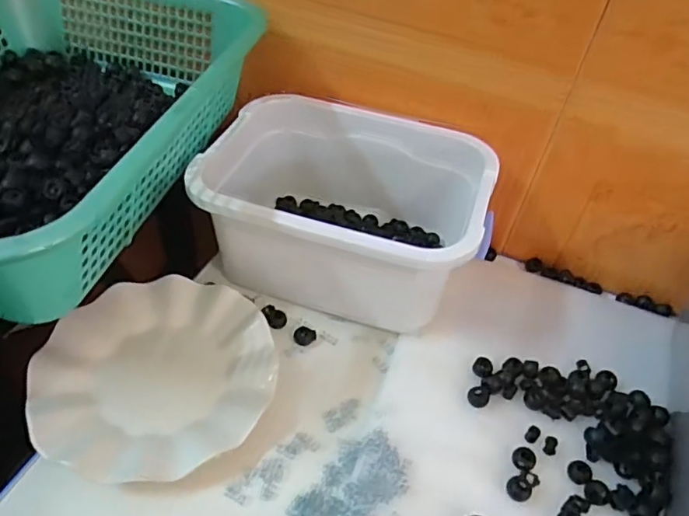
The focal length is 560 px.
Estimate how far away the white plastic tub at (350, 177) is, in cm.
52.2
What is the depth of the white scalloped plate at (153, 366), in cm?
45.0
